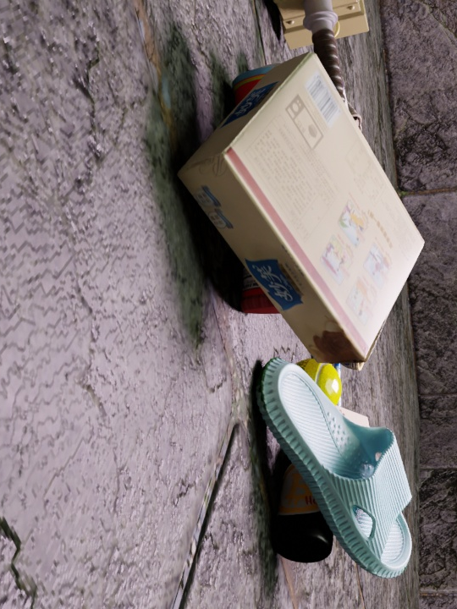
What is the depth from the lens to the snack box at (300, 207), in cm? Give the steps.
Opposite edges: (231, 111), (387, 320)
Physical size across the view ≈ 21.4 cm
Size in the image = √((387 − 231)² + (320 − 111)²) = 261 px
Focal length ≈ 780 px
Distance from the camera = focal length × physical size / size in the image = 780 × 21.4 / 261 = 64.0 cm
